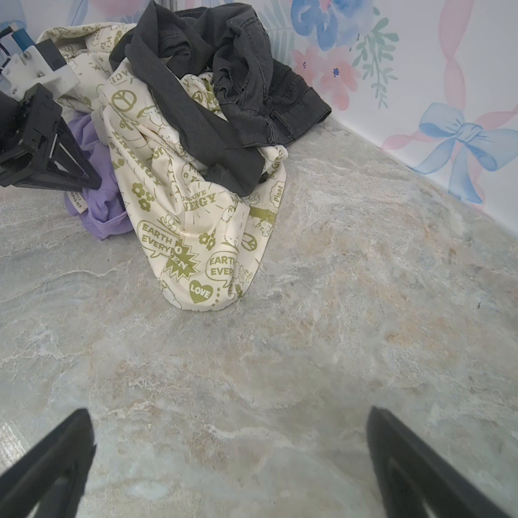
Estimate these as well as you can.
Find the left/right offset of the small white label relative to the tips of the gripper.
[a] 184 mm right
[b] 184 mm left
b
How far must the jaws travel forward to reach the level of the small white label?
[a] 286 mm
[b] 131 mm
a
